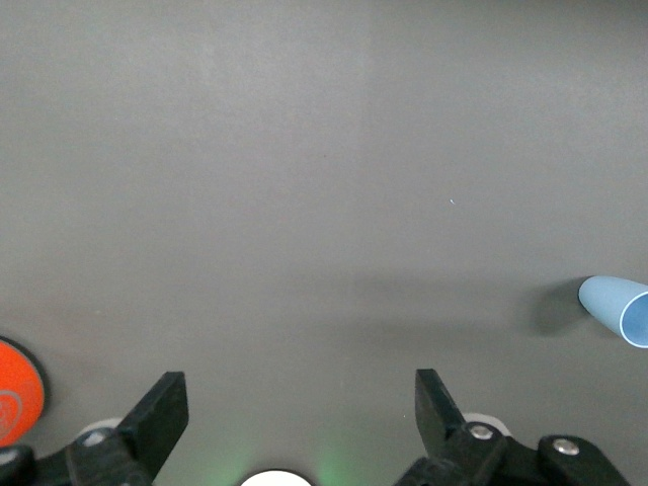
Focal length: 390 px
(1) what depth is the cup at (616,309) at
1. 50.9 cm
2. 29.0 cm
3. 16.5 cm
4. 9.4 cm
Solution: 1. 50.9 cm
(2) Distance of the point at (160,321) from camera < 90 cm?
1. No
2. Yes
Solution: 2. Yes
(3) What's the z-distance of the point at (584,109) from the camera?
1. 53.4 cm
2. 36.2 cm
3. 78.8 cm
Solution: 1. 53.4 cm
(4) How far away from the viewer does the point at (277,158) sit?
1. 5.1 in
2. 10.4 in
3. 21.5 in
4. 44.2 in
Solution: 3. 21.5 in
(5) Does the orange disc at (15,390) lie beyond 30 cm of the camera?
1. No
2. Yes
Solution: 2. Yes
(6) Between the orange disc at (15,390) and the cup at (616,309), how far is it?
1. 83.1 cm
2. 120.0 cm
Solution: 1. 83.1 cm
